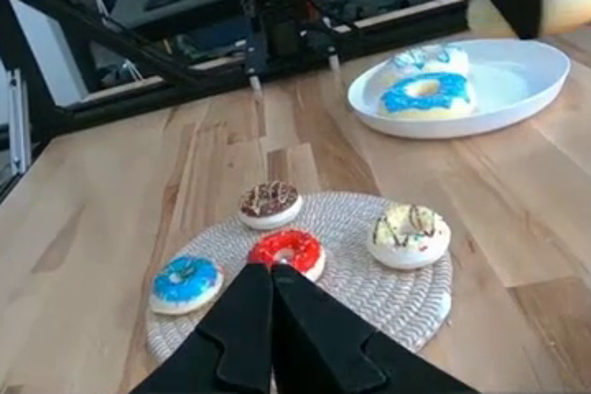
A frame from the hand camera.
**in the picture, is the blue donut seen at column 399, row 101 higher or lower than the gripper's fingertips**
higher

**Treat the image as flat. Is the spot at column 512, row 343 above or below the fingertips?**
below

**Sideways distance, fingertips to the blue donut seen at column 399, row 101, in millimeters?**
144 right

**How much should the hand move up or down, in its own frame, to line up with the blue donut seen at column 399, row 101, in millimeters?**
34 down

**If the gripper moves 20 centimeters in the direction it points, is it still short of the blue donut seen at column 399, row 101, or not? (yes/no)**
yes

